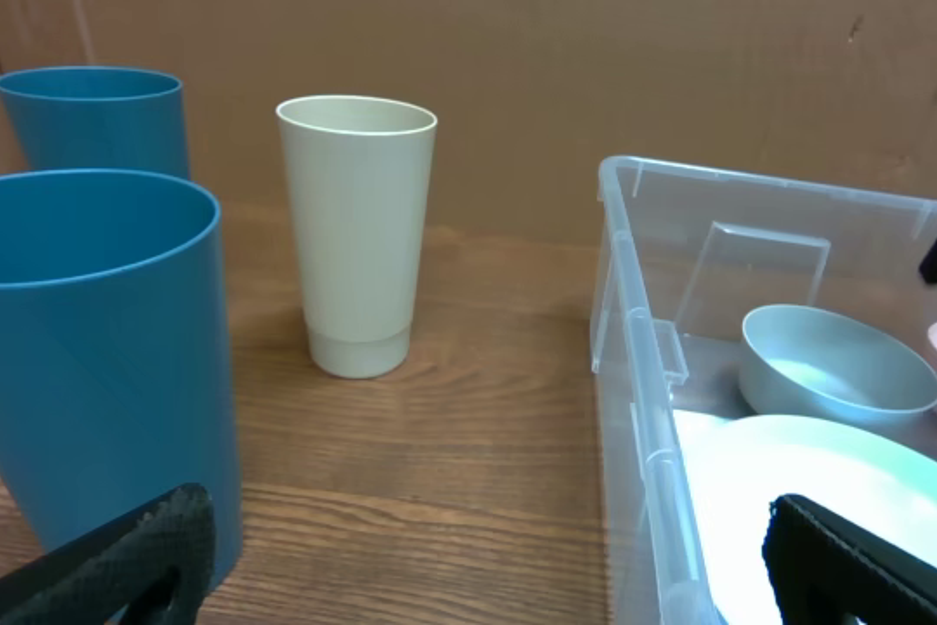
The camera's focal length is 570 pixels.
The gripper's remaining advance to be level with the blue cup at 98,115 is 235 millimetres.
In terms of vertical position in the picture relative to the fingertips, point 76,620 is further down.
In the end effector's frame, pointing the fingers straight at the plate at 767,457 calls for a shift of 156 millimetres to the right and 141 millimetres down.
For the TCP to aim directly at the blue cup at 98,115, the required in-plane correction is 206 millimetres to the left and 37 millimetres up.
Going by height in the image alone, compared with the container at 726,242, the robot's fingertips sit lower.
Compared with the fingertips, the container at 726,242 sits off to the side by 176 millimetres to the right.
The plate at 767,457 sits 277 millimetres from the gripper's fingertips.
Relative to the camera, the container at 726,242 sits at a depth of 428 millimetres.
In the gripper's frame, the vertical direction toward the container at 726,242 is down.
